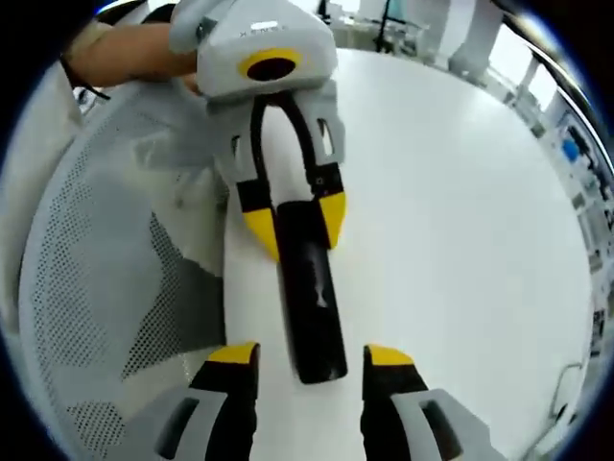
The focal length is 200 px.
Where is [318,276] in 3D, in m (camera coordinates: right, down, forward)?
(0.008, 0.024, 0.159)

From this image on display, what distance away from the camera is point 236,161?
127 millimetres

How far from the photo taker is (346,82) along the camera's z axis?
0.973 ft

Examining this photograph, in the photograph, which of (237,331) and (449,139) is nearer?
(237,331)

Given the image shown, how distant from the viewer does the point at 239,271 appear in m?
0.17

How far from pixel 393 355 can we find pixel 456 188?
0.23 metres

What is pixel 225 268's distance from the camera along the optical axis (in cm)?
17.3

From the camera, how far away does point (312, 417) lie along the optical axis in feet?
0.42

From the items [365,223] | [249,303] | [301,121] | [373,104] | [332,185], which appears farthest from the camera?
[373,104]

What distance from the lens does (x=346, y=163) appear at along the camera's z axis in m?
0.21

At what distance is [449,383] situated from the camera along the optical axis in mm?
130

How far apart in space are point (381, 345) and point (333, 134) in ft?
0.56

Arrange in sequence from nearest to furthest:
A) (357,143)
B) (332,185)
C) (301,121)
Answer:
(301,121) → (332,185) → (357,143)

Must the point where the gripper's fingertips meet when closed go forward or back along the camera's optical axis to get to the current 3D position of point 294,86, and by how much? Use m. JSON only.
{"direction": "back", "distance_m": 0.026}

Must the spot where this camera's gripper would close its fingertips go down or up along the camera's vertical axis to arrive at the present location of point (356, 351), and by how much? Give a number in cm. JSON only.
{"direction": "down", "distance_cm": 3.2}

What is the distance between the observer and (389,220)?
0.19 meters

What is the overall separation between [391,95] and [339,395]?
1.498 ft

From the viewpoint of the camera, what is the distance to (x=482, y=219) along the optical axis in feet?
0.63

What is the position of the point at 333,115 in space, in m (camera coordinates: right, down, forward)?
(0.017, -0.091, 0.121)

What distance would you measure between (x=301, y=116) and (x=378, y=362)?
0.500 ft

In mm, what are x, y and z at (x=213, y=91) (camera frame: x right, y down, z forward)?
(-53, -86, 80)

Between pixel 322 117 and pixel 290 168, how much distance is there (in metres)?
0.10

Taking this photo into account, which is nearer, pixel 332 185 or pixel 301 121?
pixel 301 121

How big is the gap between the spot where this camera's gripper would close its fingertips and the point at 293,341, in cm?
3.8

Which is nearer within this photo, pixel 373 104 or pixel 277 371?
pixel 277 371

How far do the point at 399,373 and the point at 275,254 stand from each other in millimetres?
128

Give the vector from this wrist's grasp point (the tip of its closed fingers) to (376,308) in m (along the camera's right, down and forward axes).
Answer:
(0.047, -0.002, 0.034)
